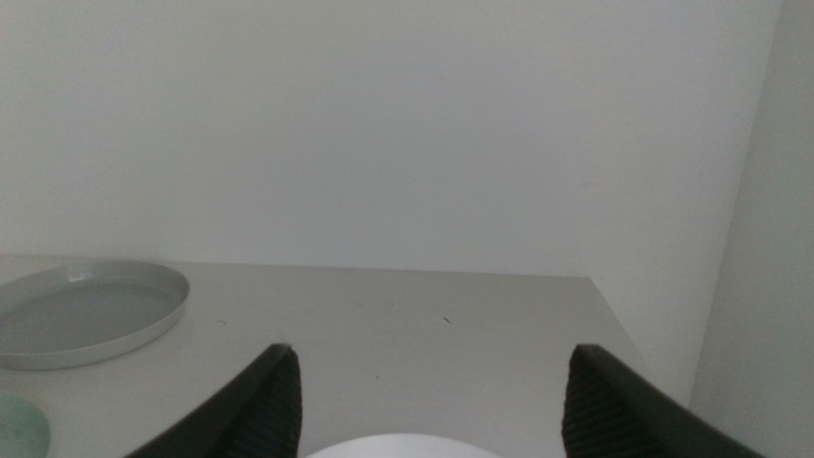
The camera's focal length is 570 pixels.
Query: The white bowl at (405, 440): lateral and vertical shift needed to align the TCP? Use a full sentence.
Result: Getting the TCP in line with the white bowl at (405, 440) takes 0.006 m to the left and 0.172 m down.
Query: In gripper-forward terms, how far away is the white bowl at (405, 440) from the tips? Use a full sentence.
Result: The fingertips would come level with the white bowl at (405, 440) after a forward move of 0.189 m.
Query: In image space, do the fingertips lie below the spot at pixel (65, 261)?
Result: Yes.
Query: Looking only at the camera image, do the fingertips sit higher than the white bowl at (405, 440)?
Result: Yes.
